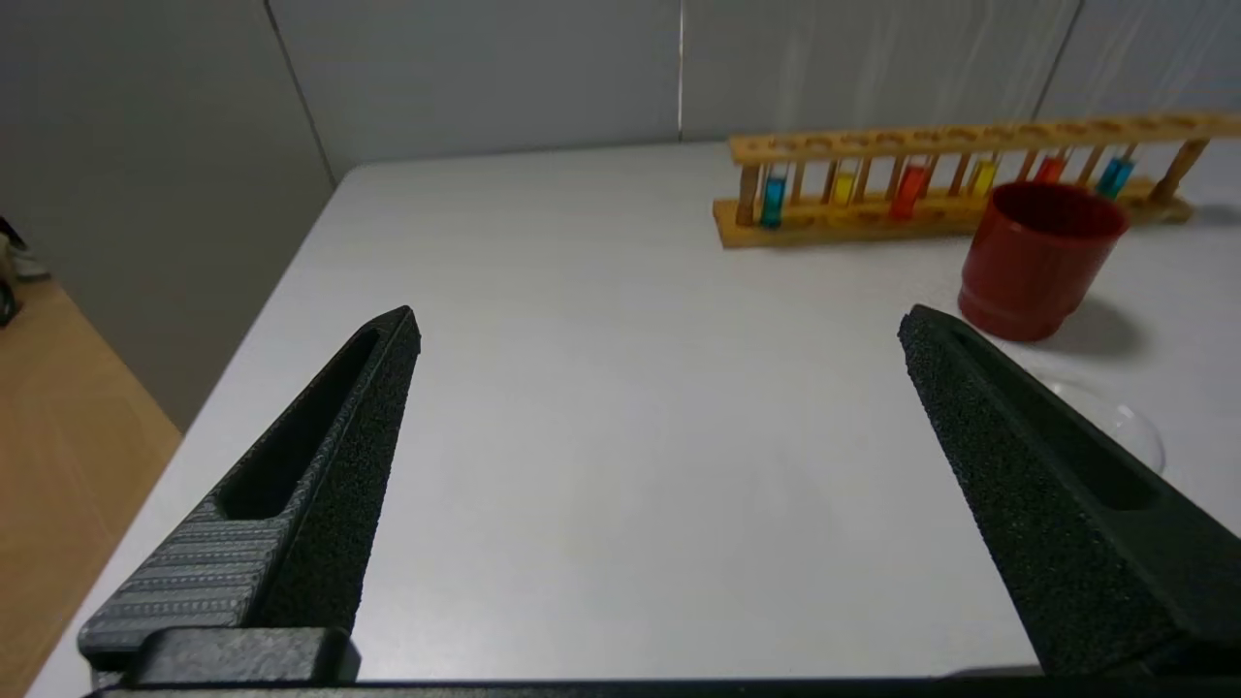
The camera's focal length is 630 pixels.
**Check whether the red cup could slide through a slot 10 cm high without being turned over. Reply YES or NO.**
YES

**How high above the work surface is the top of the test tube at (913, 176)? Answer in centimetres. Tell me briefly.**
Its top is 5 cm up.

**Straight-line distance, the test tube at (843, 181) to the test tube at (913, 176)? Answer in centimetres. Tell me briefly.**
Looks like 6 cm.

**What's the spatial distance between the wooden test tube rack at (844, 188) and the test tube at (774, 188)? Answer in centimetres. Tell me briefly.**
Close to 8 cm.

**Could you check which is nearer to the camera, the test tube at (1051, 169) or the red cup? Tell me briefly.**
It's the red cup.

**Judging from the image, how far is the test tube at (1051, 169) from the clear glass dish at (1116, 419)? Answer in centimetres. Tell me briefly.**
roughly 26 cm

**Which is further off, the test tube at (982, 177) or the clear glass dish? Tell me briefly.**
That's the test tube.

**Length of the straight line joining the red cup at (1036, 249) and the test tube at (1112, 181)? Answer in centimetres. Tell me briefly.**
It comes to 23 cm.

